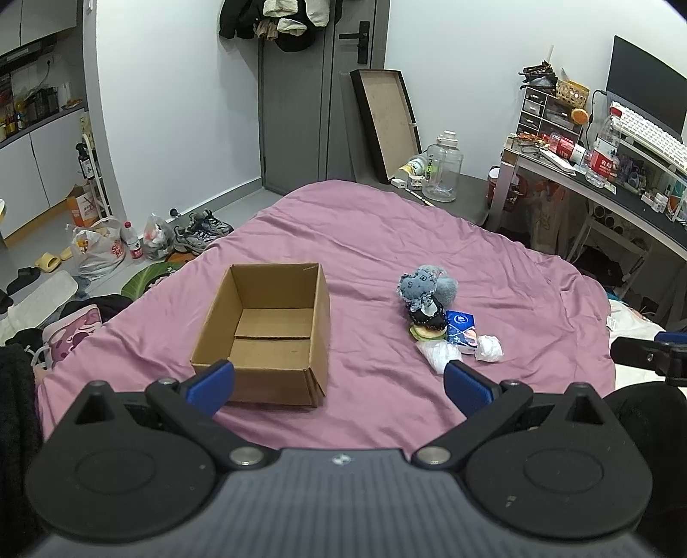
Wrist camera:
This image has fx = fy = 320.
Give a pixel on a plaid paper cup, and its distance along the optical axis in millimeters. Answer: not visible
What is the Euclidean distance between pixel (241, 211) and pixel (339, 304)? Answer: approximately 1340 mm
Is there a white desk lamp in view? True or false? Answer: false
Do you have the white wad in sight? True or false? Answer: true
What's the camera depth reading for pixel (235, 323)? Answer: approximately 496 mm
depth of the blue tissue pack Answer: approximately 478 mm
